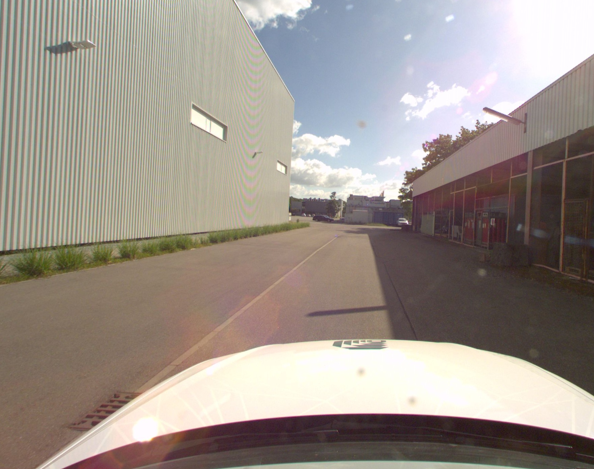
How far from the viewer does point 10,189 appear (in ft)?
30.9

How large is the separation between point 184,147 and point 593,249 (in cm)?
1683

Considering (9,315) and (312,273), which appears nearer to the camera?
(9,315)

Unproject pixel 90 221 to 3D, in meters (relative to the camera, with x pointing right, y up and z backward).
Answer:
(-6.44, 0.47, -11.83)

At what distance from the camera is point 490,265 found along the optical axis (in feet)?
32.0

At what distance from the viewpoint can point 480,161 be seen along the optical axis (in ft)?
46.9

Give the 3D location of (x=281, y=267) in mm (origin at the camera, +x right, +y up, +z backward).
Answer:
(-373, -930, -9863)

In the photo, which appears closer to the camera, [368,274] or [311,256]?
[368,274]

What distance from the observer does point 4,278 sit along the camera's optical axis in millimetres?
6960

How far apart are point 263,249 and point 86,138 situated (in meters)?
6.74

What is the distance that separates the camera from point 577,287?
6.39m

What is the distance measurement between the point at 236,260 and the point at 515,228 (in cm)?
1351

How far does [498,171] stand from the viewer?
71.4ft

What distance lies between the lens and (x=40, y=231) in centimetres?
1028

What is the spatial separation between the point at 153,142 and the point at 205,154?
14.0ft

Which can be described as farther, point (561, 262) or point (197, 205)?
point (197, 205)

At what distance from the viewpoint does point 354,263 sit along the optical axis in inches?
419

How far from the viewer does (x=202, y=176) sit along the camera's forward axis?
18.6 metres

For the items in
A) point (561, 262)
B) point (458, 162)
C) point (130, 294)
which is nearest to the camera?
point (130, 294)

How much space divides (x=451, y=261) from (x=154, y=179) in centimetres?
1233

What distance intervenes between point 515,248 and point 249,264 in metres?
8.45

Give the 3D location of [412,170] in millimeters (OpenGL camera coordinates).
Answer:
(17419, 9521, -46347)

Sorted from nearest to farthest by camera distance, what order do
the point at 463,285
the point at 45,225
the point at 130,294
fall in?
the point at 130,294, the point at 463,285, the point at 45,225
